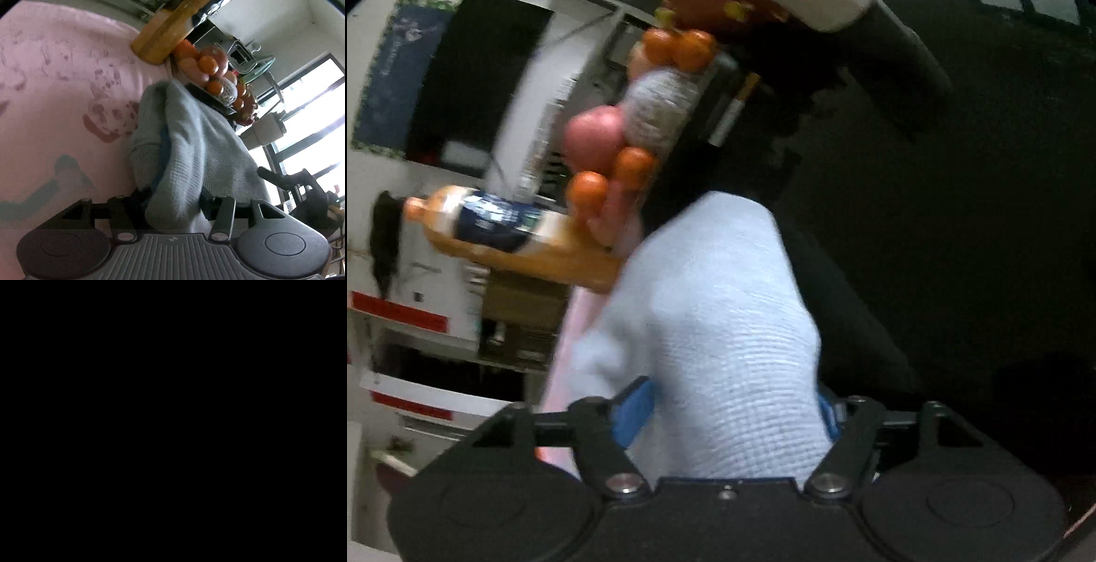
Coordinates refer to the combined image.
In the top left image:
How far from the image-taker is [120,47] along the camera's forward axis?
0.269m

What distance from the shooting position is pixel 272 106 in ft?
7.321

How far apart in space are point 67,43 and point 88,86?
0.116 m

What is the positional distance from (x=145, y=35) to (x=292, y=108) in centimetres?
274.1

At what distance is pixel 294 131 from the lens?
2.038 m

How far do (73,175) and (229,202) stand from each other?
13.0 centimetres

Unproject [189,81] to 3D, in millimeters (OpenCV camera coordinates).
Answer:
(35, -160, 342)

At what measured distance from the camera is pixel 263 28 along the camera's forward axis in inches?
72.70

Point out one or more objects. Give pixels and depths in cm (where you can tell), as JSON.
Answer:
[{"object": "knitted garment", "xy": [194, 150]}, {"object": "tall orange bottle", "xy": [166, 36], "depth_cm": 27.7}, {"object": "pink cloth", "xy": [54, 97], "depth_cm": 13.5}]

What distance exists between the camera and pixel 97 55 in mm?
215

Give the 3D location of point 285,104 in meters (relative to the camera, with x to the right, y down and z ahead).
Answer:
(1.852, -0.794, 2.138)

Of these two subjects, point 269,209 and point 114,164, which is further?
point 114,164

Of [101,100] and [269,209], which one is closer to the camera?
[269,209]

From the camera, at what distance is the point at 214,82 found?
14.04 inches

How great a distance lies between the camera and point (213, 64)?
32.2 cm

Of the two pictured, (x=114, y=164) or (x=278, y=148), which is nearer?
(x=114, y=164)

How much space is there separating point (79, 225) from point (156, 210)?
50mm

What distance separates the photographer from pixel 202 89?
0.360 meters
